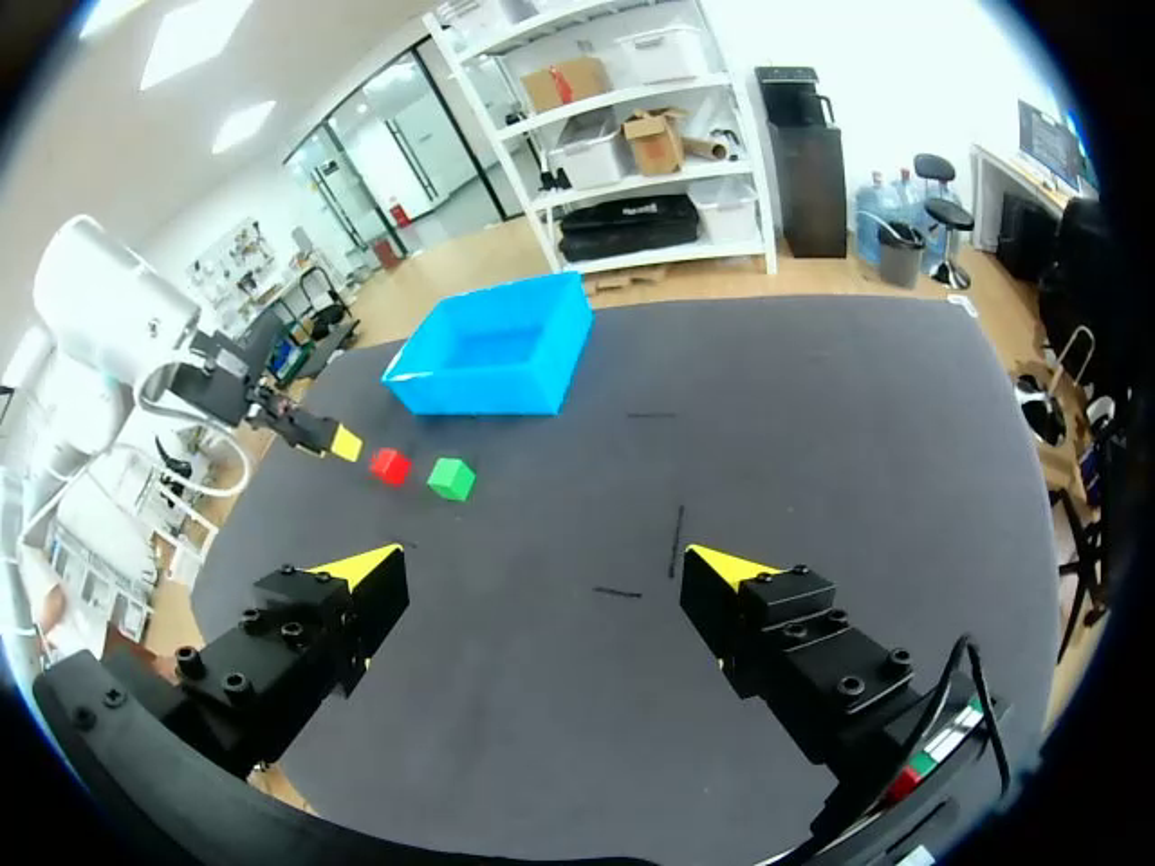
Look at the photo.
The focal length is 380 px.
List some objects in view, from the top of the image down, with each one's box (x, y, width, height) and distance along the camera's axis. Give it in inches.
cardboard box: [623, 108, 61, 67]; 46.8 in
clear plastic storage box: [550, 108, 83, 81]; 51.0 in
white metal shelf: [531, 157, 222, 54]; 48.9 in
clear plastic storage box: [688, 177, 72, 67]; 54.4 in
black case: [559, 195, 139, 67]; 66.9 in
white metal shelf: [563, 238, 202, 34]; 62.2 in
blue plastic bin: [381, 272, 213, 143]; 19.7 in
red cube: [370, 449, 41, 36]; 15.8 in
green cube: [428, 458, 47, 44]; 13.8 in

